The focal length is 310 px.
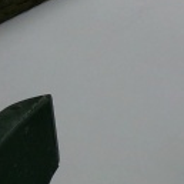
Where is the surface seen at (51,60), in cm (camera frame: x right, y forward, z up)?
(-4.5, 39.4, 3.8)

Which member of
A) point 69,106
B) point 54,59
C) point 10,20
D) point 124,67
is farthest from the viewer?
point 10,20

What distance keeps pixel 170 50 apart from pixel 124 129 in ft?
0.394

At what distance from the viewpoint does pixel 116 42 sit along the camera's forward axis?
1.268 ft

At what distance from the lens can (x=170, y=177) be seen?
0.219 m

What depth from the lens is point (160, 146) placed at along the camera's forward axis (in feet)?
0.799

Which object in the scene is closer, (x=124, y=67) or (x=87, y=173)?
(x=87, y=173)

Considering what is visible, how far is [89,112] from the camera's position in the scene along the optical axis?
0.991 ft

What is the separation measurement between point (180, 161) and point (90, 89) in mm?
134

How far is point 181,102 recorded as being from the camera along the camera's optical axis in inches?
10.74

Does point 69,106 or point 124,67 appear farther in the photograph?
point 124,67

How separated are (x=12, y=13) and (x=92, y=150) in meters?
0.331

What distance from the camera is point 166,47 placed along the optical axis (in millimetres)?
347

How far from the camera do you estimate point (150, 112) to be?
276mm

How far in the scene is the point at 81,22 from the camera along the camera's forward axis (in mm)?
456

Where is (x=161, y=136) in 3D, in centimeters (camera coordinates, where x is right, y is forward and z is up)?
(5.7, 25.1, -3.7)

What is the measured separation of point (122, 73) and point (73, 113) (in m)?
0.067

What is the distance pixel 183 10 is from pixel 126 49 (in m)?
0.106

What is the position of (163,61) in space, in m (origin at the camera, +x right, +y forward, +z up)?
(0.076, 0.328, 0.032)

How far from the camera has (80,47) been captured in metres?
0.400

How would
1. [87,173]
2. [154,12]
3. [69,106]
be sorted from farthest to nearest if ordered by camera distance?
[154,12] → [69,106] → [87,173]

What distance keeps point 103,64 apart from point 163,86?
8.4cm
